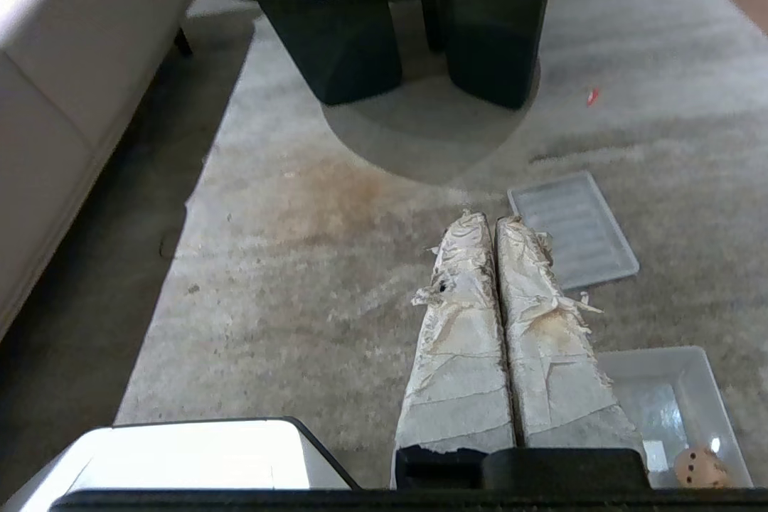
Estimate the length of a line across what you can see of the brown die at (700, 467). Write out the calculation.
Actual size ~ 6.6 cm
Endpoints: (673, 467), (726, 467)
Size in pixels = 726 - 673 = 53 px
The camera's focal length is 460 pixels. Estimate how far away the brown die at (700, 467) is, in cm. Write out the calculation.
Depth = focal length * actual size / size in pixels = 460 * 6.6 / 53 = 57.3 cm
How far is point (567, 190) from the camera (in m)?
0.979
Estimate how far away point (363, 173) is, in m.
1.090
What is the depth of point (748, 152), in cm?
99.3
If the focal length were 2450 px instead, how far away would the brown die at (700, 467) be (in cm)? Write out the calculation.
Depth = focal length * actual size / size in pixels = 2450 * 6.6 / 53 = 305.1 cm
